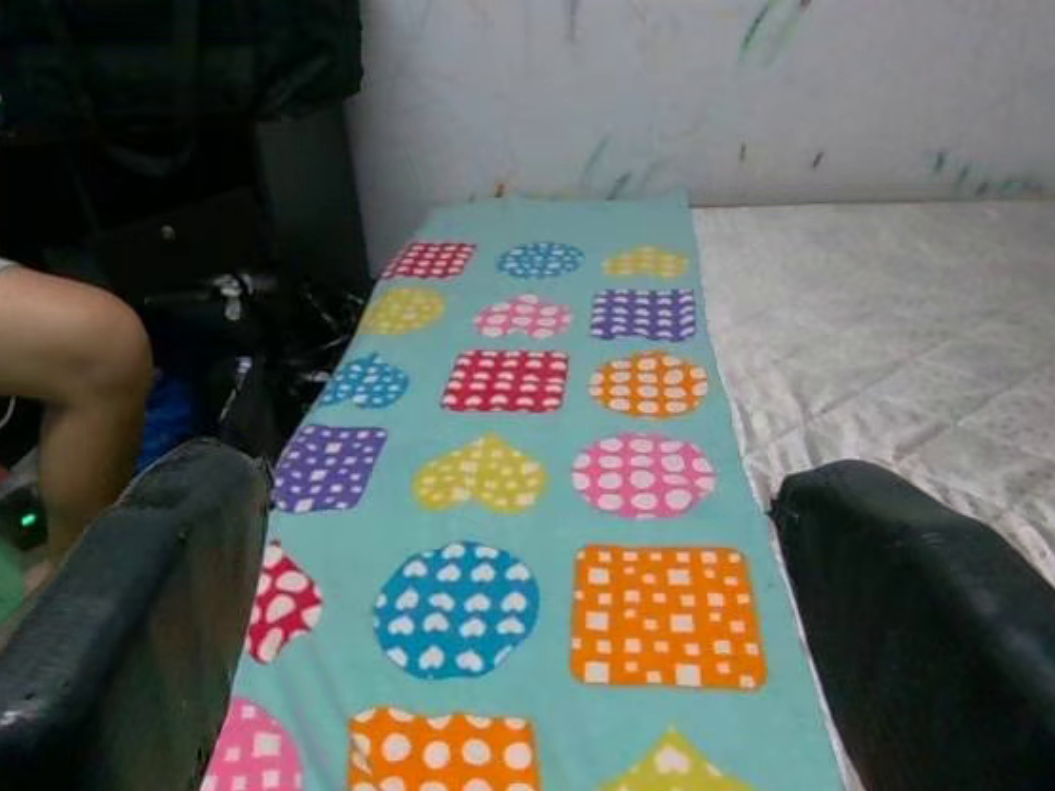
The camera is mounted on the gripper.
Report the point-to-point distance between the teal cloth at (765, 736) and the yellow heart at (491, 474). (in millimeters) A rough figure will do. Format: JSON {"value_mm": 335}
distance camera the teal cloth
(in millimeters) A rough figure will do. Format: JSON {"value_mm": 486}
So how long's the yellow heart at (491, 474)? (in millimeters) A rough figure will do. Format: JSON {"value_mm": 122}
